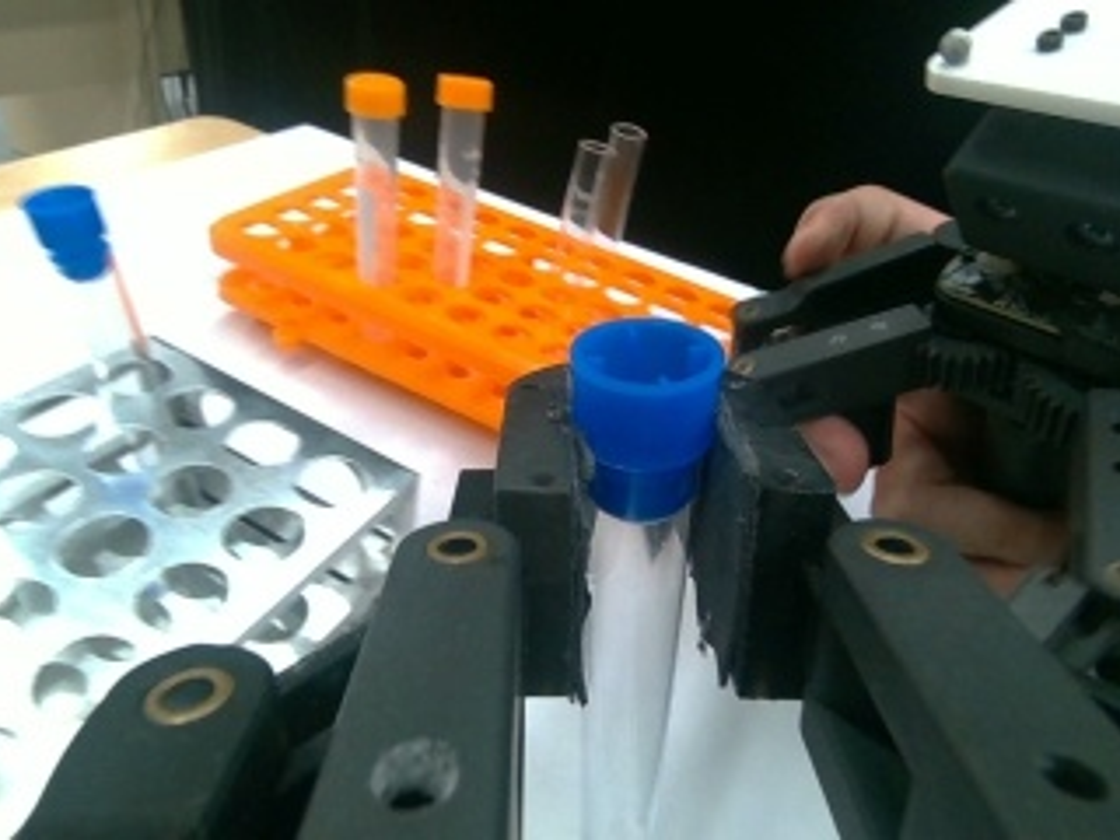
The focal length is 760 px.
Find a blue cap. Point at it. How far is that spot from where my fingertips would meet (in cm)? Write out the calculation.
Where the fingertips would meet: at (619, 433), depth ≈ 11.2 cm
Blue cap: at (642, 358), depth ≈ 10.5 cm
Ahead = object depth - fingertip depth = 10.5 - 11.2 = -0.7 cm
Right of the fingertips ≈ 0.3 cm
Down from the fingertips ≈ -1.0 cm
Distance = √(ahead² + right² + down²) = √((-0.7)² + 0.3² + (-1.0)²) = 1.3 cm
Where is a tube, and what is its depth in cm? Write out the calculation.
Position in the image: (463, 92)
Edges: (460, 285), (465, 78)
Size in pixels = √((465 - 460)² + (285 - 78)²) = 207 px
Actual size ≈ 8.4 cm
Distance from the camera = focal length × actual size / size in pixels = 760 × 8.4 / 207 = 30.8 cm
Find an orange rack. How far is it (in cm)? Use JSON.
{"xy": [453, 341], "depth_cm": 30.6}
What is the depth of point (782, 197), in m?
1.042
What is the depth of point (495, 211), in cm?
40.4
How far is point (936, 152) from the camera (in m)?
0.923
